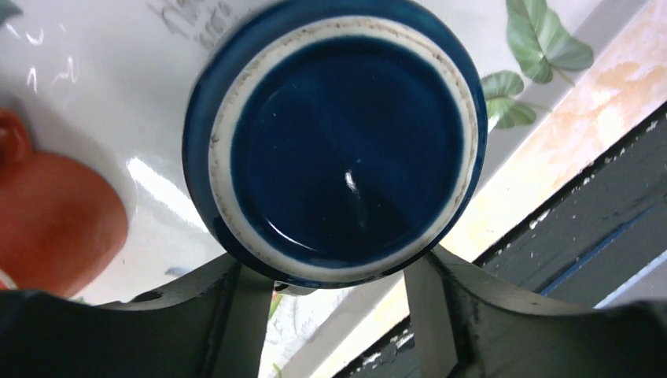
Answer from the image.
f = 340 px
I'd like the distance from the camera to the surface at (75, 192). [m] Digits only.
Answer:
0.138
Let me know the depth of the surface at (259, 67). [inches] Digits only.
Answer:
2.8
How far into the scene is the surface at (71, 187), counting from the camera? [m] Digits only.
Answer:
0.138
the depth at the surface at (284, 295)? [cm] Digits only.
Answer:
20.5
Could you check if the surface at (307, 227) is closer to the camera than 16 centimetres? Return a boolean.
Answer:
true
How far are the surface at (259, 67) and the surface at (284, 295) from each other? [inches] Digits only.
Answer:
6.4
